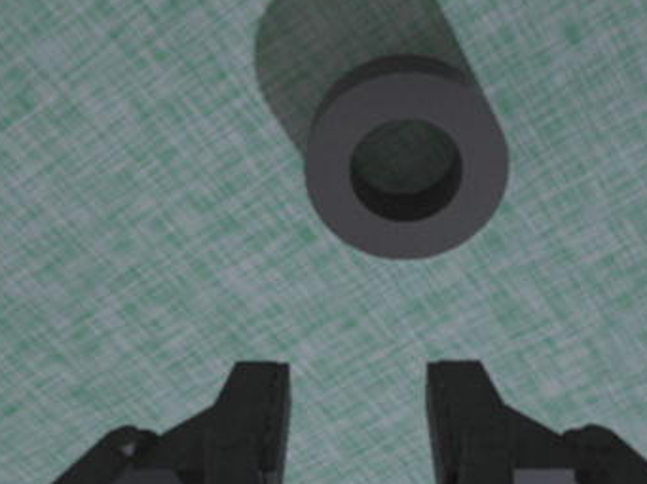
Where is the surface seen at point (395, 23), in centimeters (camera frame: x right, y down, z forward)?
(2.0, -6.2, 20.0)

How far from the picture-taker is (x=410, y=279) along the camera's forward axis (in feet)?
0.79

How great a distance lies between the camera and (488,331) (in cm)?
25.0

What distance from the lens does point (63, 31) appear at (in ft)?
0.68

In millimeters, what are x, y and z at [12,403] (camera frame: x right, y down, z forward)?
(-115, 59, 276)

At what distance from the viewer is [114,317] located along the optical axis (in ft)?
0.84

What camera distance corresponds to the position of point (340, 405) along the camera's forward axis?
26.9cm

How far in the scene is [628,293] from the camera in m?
0.24

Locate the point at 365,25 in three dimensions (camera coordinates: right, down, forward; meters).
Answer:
(0.012, -0.061, 0.200)

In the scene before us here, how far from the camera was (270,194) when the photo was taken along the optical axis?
0.23m

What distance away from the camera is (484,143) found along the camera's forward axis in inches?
7.72

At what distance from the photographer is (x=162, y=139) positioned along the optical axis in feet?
0.72
